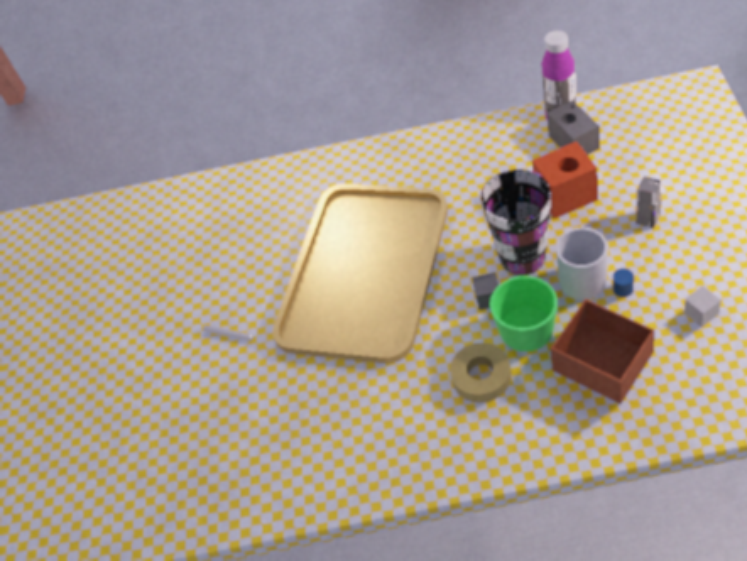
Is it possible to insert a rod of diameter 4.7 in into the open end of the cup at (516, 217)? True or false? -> False
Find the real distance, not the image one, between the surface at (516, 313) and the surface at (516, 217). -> 5.1 in
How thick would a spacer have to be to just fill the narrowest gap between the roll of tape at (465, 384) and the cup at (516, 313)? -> 0.5 in
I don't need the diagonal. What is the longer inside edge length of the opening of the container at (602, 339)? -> 3.3 in
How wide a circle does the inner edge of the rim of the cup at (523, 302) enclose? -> 2.8 in
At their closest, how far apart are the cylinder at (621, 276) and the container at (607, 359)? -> 2.0 in
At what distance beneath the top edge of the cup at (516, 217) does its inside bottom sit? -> 4.6 in
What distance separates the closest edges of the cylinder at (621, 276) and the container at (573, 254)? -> 0.3 in
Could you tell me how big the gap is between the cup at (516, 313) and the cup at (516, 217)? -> 1.4 in
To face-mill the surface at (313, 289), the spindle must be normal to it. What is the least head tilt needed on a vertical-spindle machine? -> 0 degrees
